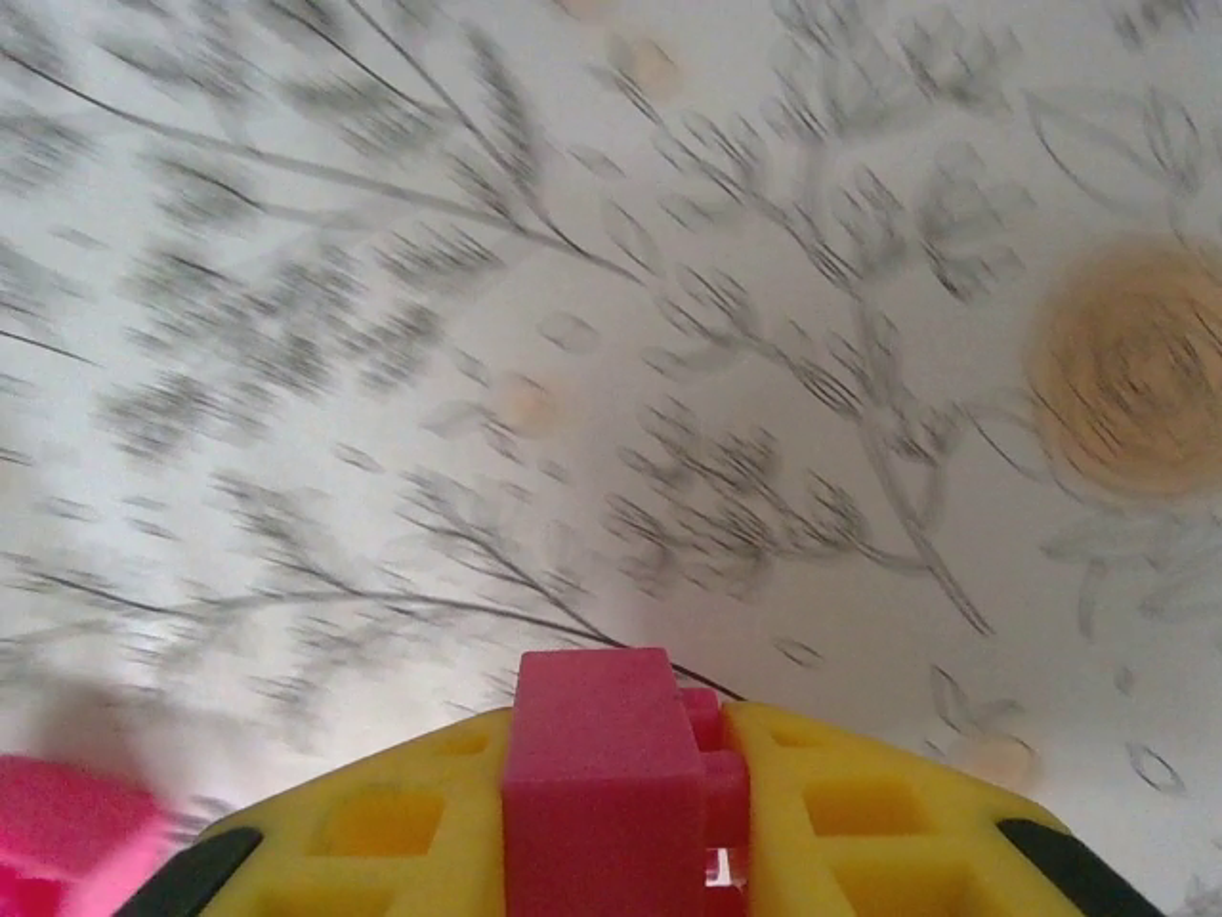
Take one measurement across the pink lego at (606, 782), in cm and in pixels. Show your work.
Physical size ≈ 2.4 cm
Edges: (503, 782), (747, 782)
Apparent size = 747 − 503 = 244 px
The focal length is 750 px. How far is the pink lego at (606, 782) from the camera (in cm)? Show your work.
Depth = focal length × physical size / apparent size = 750 × 2.4 / 244 = 7.4 cm
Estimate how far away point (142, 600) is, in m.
0.124
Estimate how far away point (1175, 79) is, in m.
0.107
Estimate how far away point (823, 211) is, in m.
0.112
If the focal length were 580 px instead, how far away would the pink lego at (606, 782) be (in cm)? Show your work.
Depth = focal length × physical size / apparent size = 580 × 2.4 / 244 = 5.7 cm
